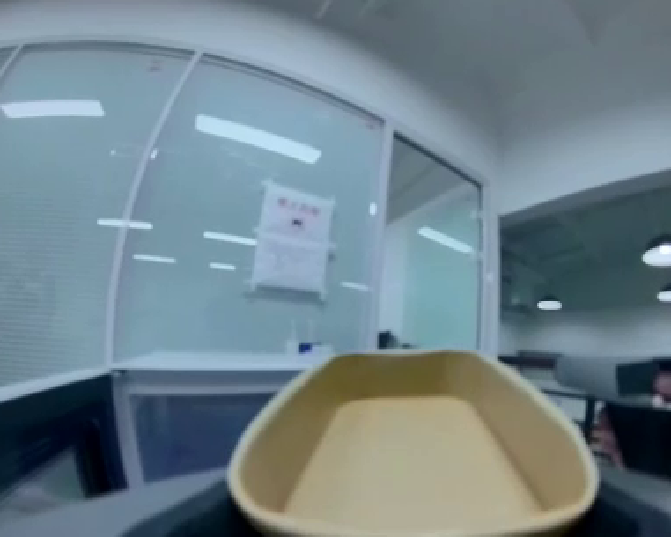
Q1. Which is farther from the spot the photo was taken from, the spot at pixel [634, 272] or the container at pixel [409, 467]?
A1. spot at pixel [634, 272]

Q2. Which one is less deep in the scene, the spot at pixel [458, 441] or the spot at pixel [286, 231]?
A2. spot at pixel [458, 441]

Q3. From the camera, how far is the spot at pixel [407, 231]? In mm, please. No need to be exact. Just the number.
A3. 2287

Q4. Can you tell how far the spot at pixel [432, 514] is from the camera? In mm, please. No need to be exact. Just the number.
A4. 70

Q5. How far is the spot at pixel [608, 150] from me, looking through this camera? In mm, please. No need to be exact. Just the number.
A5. 1123

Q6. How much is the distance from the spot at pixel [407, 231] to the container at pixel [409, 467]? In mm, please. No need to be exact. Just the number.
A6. 2307

